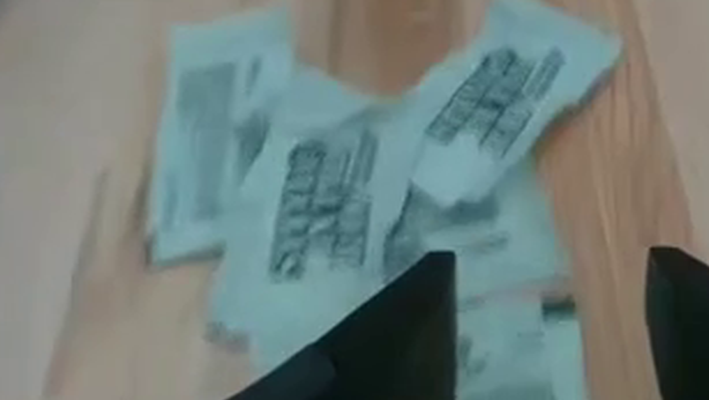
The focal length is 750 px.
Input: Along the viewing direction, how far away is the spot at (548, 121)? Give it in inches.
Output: Around 6.5 inches.
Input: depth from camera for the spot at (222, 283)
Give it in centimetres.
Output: About 16.2 centimetres.
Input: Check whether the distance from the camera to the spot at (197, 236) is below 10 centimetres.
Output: No.
